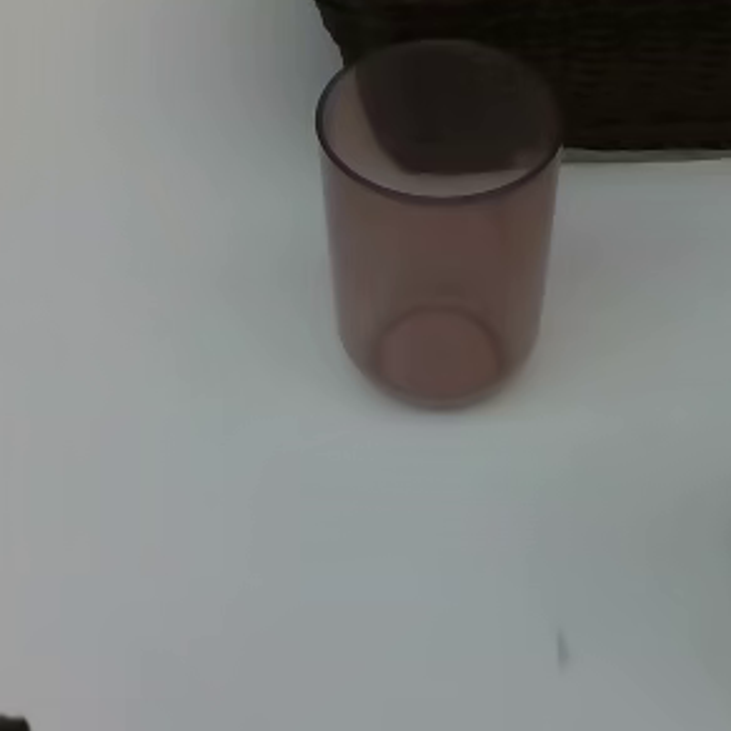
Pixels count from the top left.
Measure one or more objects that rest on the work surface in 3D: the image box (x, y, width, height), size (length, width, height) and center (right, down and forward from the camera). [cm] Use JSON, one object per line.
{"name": "translucent brown cup", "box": [318, 40, 243, 368], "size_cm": [6.5, 6.3, 9.5], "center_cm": [2.1, -3.7, 45.3]}

